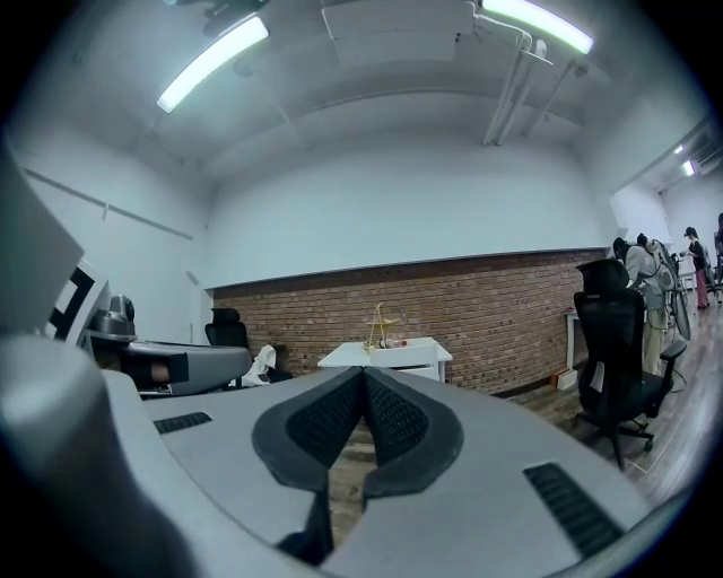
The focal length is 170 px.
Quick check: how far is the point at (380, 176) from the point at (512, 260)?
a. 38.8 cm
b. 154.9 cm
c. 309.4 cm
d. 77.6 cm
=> b.
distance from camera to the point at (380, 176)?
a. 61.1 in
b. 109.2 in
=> a.
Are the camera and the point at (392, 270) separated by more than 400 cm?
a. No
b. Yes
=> a.
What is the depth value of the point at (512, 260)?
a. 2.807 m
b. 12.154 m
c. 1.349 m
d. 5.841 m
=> c.
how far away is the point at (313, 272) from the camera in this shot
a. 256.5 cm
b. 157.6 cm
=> b.
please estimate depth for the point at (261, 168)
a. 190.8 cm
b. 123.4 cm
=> a.
